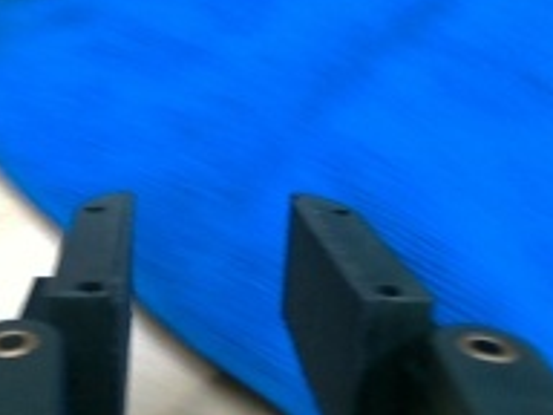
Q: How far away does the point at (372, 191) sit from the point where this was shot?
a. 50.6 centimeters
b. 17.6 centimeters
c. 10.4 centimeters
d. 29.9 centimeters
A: b. 17.6 centimeters
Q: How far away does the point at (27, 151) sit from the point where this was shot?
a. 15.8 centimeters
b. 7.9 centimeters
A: a. 15.8 centimeters
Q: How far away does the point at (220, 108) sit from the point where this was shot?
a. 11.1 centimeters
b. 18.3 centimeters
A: b. 18.3 centimeters
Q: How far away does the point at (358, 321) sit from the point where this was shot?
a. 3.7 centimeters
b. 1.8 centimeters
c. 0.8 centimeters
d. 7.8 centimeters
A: d. 7.8 centimeters
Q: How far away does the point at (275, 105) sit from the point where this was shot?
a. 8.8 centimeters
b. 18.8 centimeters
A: b. 18.8 centimeters
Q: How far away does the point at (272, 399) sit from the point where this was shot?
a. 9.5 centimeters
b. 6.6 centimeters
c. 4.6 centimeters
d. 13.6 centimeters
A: d. 13.6 centimeters
